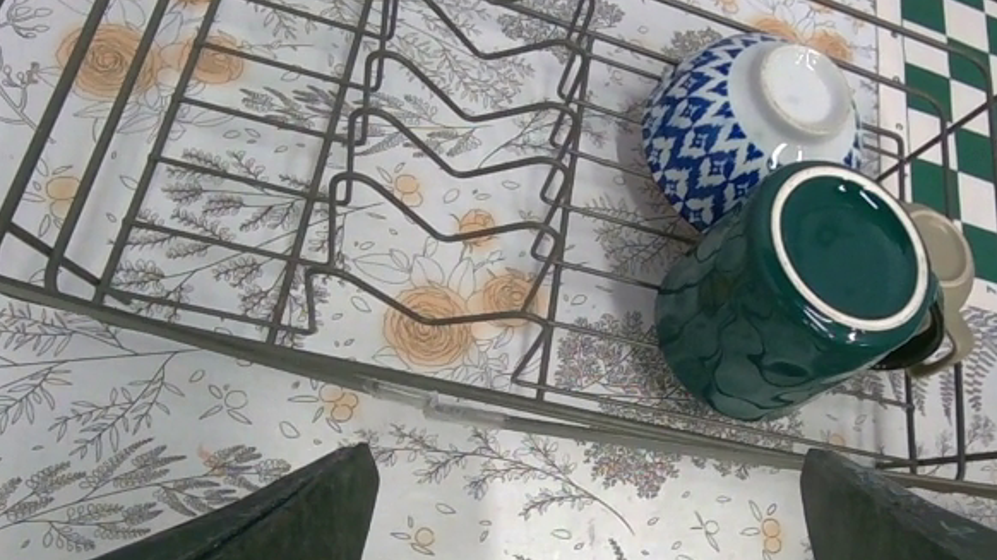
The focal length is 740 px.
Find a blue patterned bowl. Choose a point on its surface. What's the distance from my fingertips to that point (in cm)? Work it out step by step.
Where the fingertips would meet: pixel (582, 466), depth ≈ 14.9 cm
Blue patterned bowl: pixel (747, 108), depth ≈ 33.2 cm
Ahead = object depth − fingertip depth = 33.2 − 14.9 = 18.3 cm
Right of the fingertips ≈ 7.2 cm
Down from the fingertips ≈ -13.8 cm
Straight-line distance = √(ahead² + right² + down²) = √(18.3² + 7.2² + (-13.8)²) = 24.0 cm
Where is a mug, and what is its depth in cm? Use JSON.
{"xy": [799, 295], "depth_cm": 26.0}
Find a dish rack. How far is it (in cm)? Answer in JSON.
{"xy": [67, 261], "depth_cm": 29.5}
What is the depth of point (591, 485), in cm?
33.3
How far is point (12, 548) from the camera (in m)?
0.26
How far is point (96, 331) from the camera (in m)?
0.29
